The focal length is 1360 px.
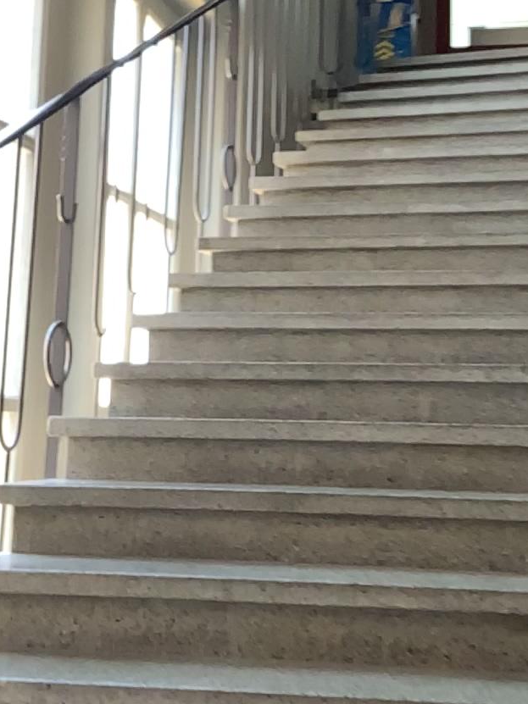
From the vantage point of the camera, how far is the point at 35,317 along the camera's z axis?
11.4 ft

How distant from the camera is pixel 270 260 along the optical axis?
15.4 ft

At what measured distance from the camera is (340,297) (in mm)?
4382

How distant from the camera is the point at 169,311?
14.7ft

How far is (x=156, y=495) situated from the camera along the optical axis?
3398mm

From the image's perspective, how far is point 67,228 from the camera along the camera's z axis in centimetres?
355

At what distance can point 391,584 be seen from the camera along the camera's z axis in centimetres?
284

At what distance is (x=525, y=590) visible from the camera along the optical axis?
2777 millimetres

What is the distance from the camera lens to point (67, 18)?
463cm
